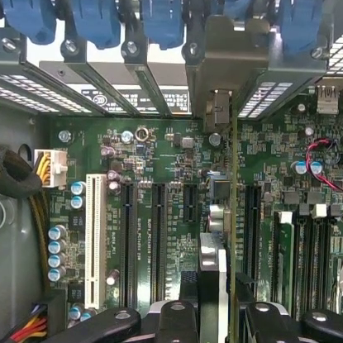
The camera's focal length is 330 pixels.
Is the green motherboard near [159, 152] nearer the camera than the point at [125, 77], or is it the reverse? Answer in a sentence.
The point at [125, 77] is closer.

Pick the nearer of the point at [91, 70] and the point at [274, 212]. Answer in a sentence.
Pretty sure it's the point at [91, 70].

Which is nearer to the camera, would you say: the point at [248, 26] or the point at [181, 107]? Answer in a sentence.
That would be the point at [248, 26].

